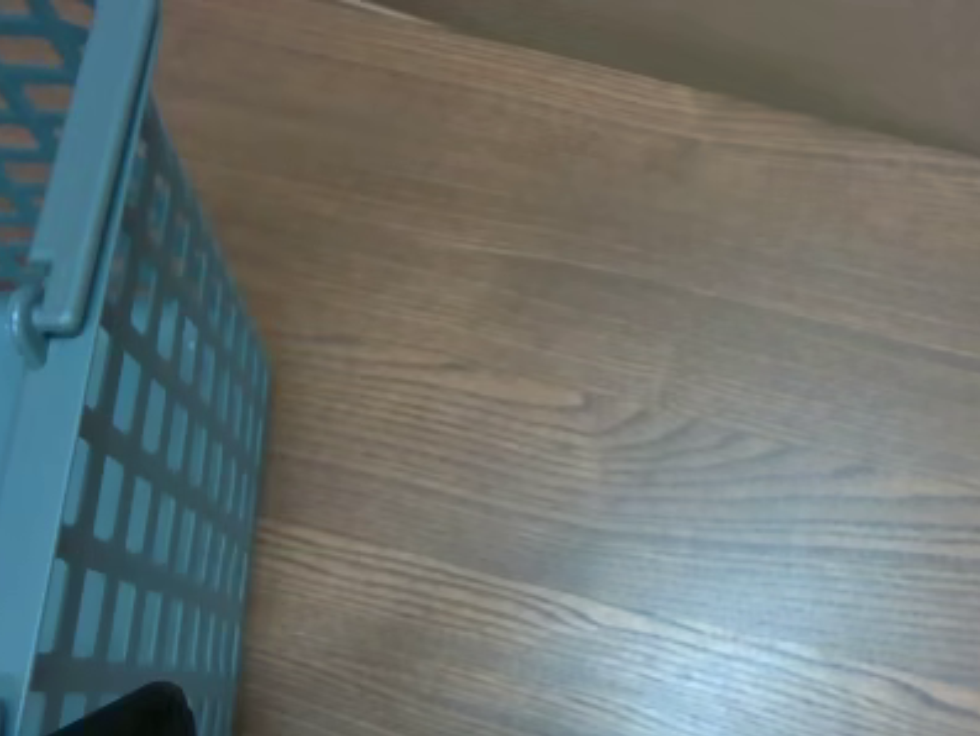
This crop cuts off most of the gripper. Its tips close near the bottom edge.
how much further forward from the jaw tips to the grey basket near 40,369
12.5 cm or so.

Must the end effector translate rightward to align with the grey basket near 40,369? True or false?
false

